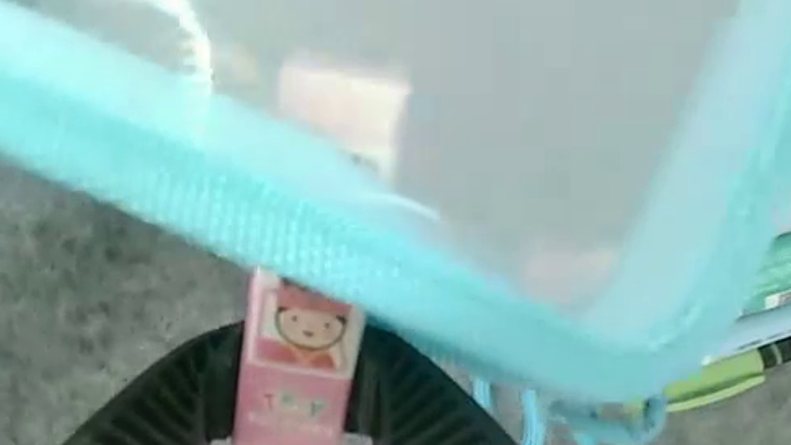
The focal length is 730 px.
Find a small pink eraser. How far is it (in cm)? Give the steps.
Position in the image: (300, 343)
Opposite edges: (241, 362), (351, 384)
Apparent span = √((351 − 241)² + (384 − 362)²) = 112 px
Physical span ≈ 1.8 cm
Depth = focal length × physical span ÷ apparent span = 730 × 1.8 ÷ 112 = 11.7 cm
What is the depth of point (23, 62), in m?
0.11
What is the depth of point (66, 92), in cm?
11.1
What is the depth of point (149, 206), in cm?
11.0
